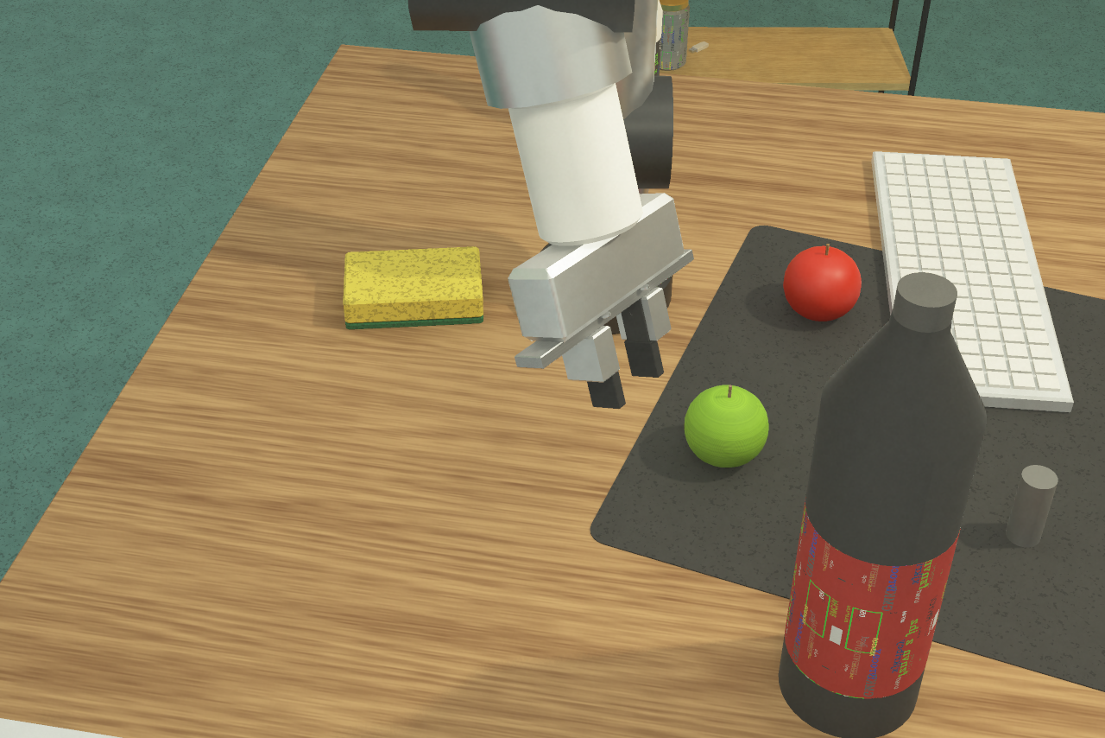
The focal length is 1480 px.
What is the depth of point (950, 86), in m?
3.308
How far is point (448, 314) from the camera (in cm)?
122.3
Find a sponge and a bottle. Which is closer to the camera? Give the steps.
Sponge: at (413, 288), depth ≈ 122.3 cm
Bottle: at (881, 518), depth ≈ 79.1 cm
Comparison: 79.1 < 122.3
Closer to the camera: bottle
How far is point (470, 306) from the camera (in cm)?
122.0
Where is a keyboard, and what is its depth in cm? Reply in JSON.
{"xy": [986, 266], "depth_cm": 127.3}
